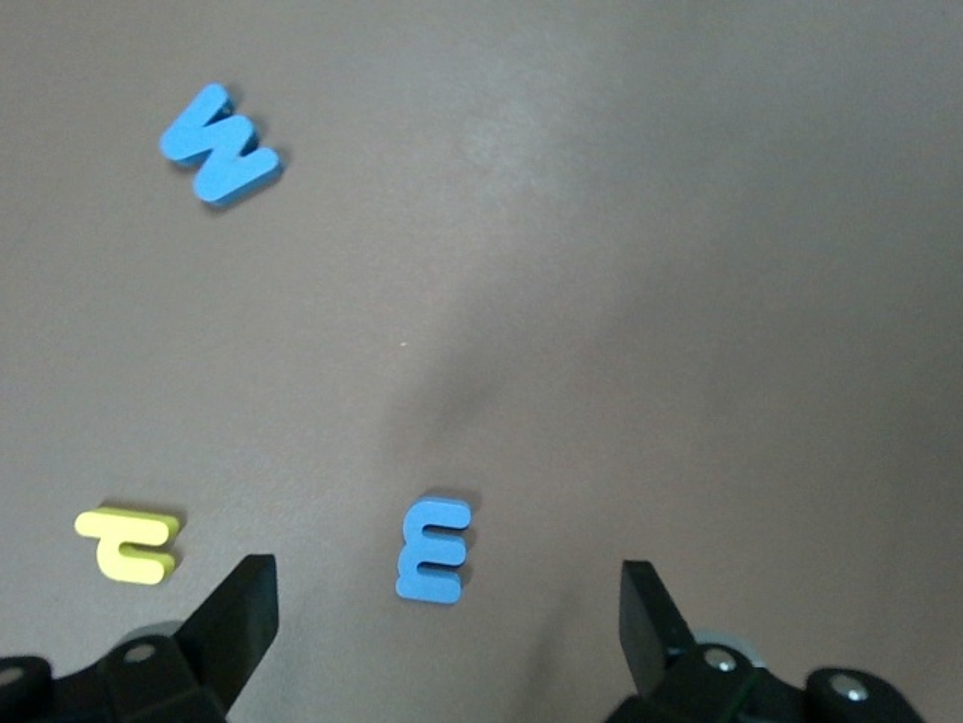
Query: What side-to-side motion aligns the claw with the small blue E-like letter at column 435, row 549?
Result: 8 mm left
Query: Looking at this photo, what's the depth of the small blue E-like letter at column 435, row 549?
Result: 212 mm
